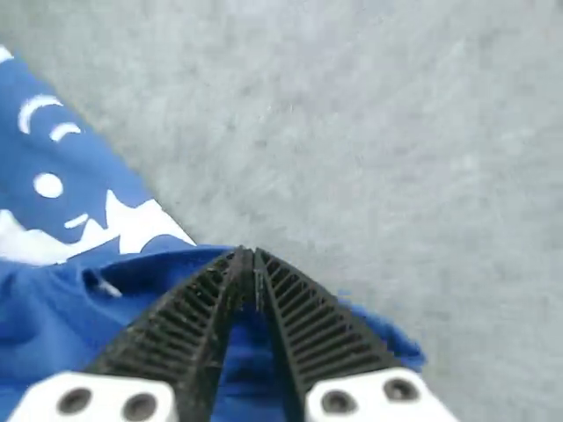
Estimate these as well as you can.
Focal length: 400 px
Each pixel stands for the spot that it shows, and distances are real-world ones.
From the spot at (317, 91) to the spot at (186, 223) it is 9.5cm.
When the spot at (495, 274) and the spot at (161, 41) are compared by camera distance, the farther is the spot at (495, 274).
The distance between the lens and the spot at (317, 91) is 20.8cm.
Measured from the camera, the closer of the spot at (313, 293) and the spot at (186, 223) is the spot at (313, 293).
The range from the camera to the spot at (142, 91) is 18.7cm.
The vector from the spot at (133, 23) to the spot at (161, 41) has a length of 1.5cm.
Relative to the camera, the spot at (133, 23) sits at a depth of 18.9cm.
The Euclidean distance from the spot at (142, 91) to the spot at (495, 274) measures 20.8cm.
